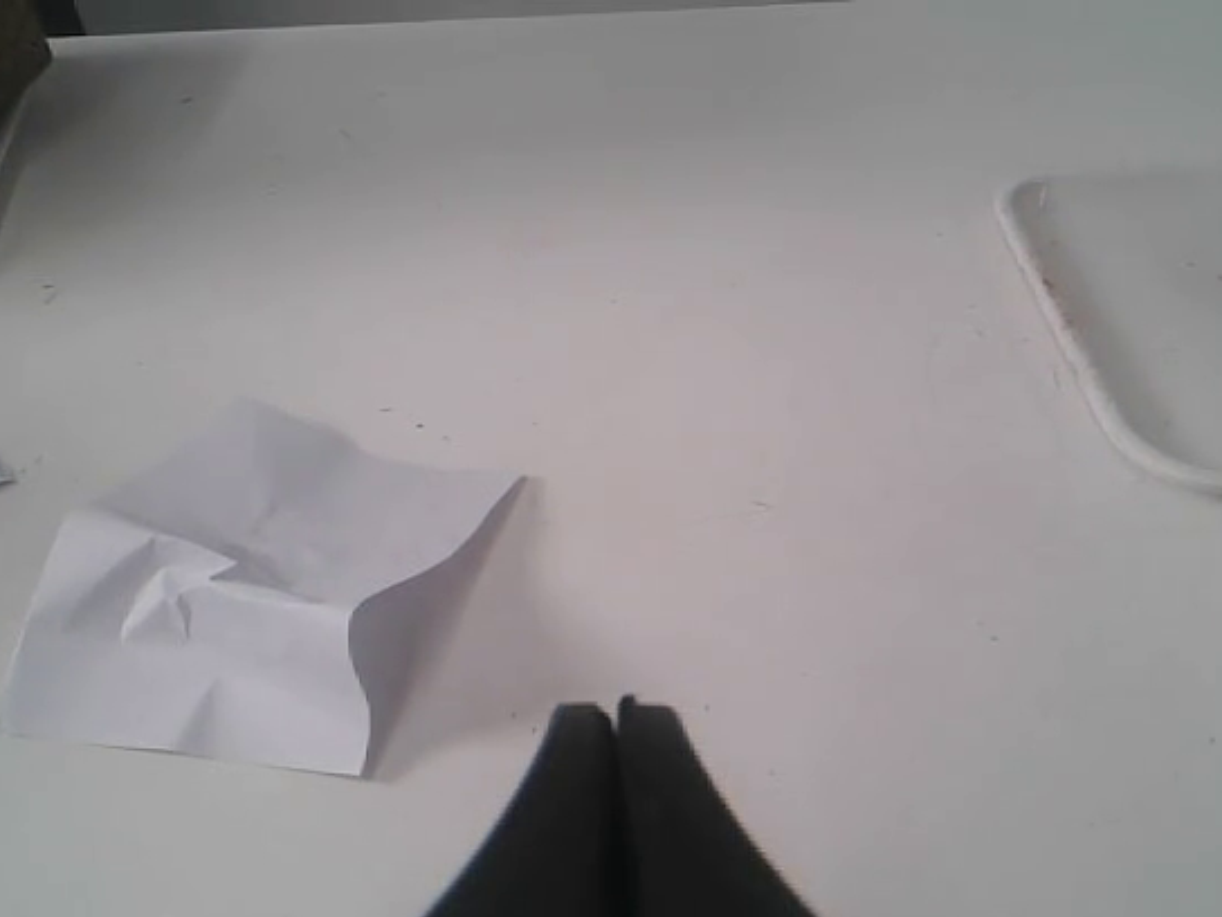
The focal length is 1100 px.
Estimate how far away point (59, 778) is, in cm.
28.2
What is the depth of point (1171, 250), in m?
0.431
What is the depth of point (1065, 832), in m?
0.258
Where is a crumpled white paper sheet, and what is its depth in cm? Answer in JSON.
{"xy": [245, 587], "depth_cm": 29.3}
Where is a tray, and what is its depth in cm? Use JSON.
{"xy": [1166, 338], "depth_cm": 39.2}
